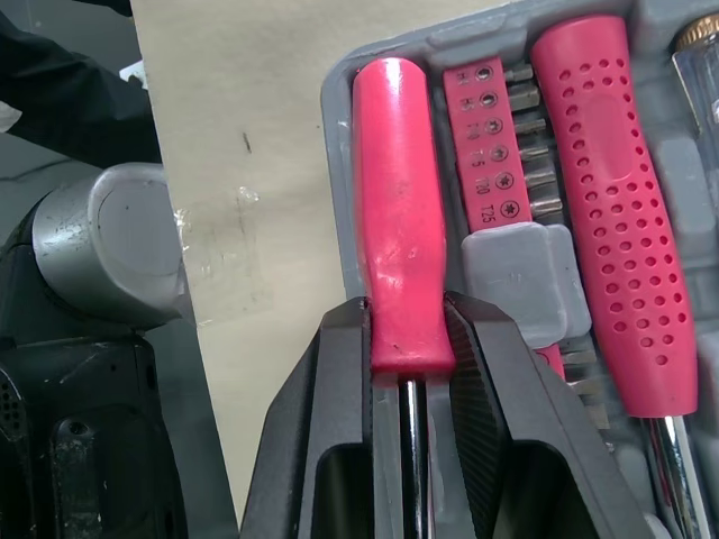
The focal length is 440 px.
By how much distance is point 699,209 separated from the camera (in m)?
0.110

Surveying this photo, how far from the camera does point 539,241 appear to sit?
11.3cm

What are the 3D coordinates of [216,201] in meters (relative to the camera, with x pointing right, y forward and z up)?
(-0.052, 0.151, 0.024)

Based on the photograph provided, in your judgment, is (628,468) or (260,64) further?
(260,64)

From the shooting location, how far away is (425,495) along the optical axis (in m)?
0.081

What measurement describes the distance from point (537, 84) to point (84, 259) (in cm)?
21.4

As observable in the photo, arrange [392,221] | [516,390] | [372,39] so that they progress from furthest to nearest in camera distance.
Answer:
1. [372,39]
2. [392,221]
3. [516,390]

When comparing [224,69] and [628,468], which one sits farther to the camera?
[224,69]

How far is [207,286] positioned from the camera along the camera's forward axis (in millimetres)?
149

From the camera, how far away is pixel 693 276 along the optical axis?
0.360 ft

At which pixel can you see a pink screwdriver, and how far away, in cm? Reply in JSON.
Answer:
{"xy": [394, 203], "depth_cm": 9.8}

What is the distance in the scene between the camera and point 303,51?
0.492 feet

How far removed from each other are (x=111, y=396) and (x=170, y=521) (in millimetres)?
72

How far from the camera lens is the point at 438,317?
90mm

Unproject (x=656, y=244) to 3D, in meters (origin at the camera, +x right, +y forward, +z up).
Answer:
(0.069, 0.106, 0.006)

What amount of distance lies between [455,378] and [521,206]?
0.178 ft

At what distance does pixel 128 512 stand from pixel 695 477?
215 mm

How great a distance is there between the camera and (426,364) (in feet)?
0.275
